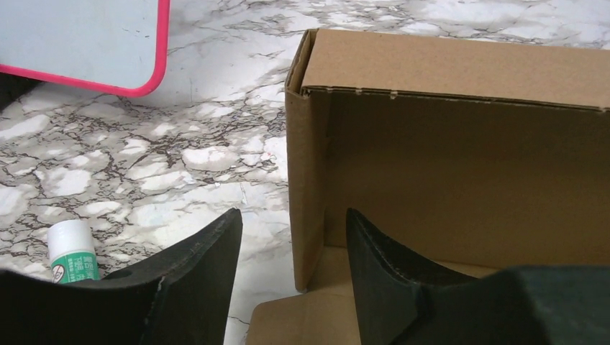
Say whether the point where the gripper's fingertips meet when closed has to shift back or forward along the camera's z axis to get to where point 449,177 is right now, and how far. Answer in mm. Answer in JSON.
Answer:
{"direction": "back", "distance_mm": 25}

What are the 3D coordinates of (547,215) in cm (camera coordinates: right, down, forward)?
(10.7, 1.8, 13.7)

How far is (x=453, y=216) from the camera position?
0.141 meters

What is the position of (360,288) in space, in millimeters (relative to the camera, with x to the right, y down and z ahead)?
(18, 38, 105)

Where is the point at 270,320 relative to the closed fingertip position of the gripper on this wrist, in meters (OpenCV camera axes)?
(-0.013, 0.057, 0.013)

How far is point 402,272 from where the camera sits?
2.89 inches

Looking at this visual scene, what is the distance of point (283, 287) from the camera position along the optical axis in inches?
6.85

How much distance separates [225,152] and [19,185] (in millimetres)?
134

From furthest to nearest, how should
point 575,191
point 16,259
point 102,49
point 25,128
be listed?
point 25,128
point 102,49
point 16,259
point 575,191

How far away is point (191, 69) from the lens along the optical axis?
0.279 meters

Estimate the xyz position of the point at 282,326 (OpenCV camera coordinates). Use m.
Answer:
(-0.013, 0.078, 0.160)

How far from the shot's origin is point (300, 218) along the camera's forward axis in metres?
0.110

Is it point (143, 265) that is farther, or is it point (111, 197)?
point (111, 197)

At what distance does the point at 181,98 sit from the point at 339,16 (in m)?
0.198

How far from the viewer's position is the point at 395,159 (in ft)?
0.399

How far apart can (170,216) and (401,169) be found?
145 mm

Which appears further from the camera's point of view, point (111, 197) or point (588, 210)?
point (111, 197)

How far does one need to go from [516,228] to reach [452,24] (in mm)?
284

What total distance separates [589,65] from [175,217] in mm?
203

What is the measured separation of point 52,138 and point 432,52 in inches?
10.39

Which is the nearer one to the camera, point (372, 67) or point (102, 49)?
point (372, 67)

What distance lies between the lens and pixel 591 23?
359 millimetres

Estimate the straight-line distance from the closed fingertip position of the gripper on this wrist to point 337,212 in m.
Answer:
0.022

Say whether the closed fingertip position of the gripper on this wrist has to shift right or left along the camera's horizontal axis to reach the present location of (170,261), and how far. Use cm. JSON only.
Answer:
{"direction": "left", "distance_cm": 3.0}

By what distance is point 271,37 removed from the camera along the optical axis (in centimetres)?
31.3

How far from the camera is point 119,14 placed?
20.3cm

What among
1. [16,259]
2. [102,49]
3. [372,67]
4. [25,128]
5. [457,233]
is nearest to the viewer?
[372,67]
